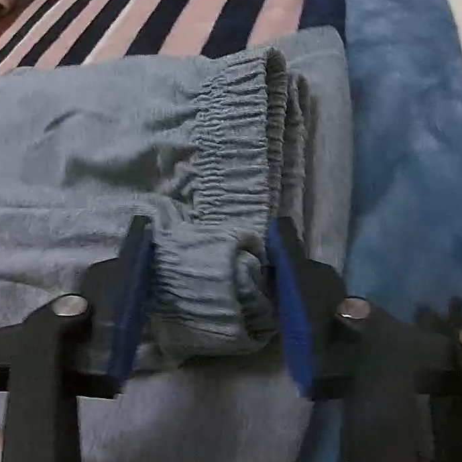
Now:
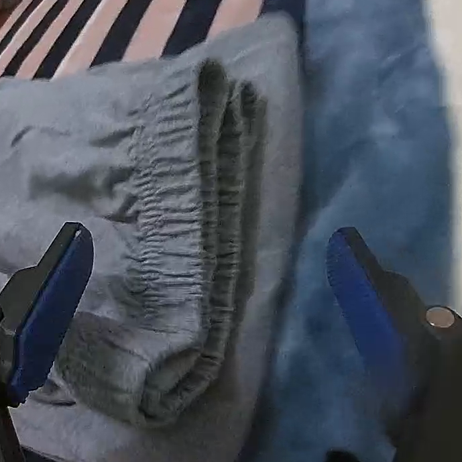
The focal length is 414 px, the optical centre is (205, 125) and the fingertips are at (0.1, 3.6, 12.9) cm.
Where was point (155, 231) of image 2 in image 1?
[214, 210]
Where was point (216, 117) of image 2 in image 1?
[281, 109]
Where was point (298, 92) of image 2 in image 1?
[349, 105]
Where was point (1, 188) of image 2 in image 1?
[29, 171]
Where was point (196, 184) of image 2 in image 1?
[264, 168]
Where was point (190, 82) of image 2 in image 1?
[258, 71]
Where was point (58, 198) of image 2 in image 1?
[99, 182]
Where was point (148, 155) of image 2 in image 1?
[213, 136]
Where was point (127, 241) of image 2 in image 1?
[183, 219]
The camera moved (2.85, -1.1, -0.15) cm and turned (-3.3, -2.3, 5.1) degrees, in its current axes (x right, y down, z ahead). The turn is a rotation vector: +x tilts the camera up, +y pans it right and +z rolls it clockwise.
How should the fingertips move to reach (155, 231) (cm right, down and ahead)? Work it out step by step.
Same point in image 1: (214, 210)
Lens distortion: small
Corrected for the turn = (214, 210) rotated by (3.3, 2.3, -5.1) degrees = (237, 184)
Shift in x = 237 - 155 = 82 px
Pixels from centre = 237 - 205 = 32 px
Depth = (focal length * move right - pixels from centre * move ahead) / shift = (414 * 2.85 - 32 * (-0.15)) / 82 = (1179.9 - (-4.8)) / 82 = 1184.7 / 82 = 14.4 cm
Right of the camera = (x - centre x) * depth / focal length = (155 - 205) * 14.4 / 414 = -1.7 cm
Down from the camera = (y - centre y) * depth / focal length = (231 - 125) * 14.4 / 414 = 3.7 cm
From the fingertips = (right, down, depth) - fingertips = (-1.7, 3.7, 14.4) - (0.1, 3.6, 12.9) = (-1.8, 0.1, 1.5) cm
Between the fingers? maybe
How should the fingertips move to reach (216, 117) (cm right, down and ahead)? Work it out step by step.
Same point in image 1: (281, 109)
Lens distortion: small
Corrected for the turn = (281, 109) rotated by (3.3, 2.3, -5.1) degrees = (296, 77)
Shift in x = 296 - 216 = 80 px
Pixels from centre = 296 - 205 = 91 px
Depth = (focal length * move right - pixels from centre * move ahead) / shift = (414 * 2.85 - 91 * (-0.15)) / 80 = (1179.9 - (-13.65)) / 80 = 1193.55 / 80 = 14.9 cm
Right of the camera = (x - centre x) * depth / focal length = (216 - 205) * 14.9 / 414 = 0.4 cm
Down from the camera = (y - centre y) * depth / focal length = (117 - 125) * 14.9 / 414 = -0.3 cm
From the fingertips = (right, down, depth) - fingertips = (0.4, -0.3, 14.9) - (0.1, 3.6, 12.9) = (0.3, -3.9, 2.0) cm
Between the fingers? no
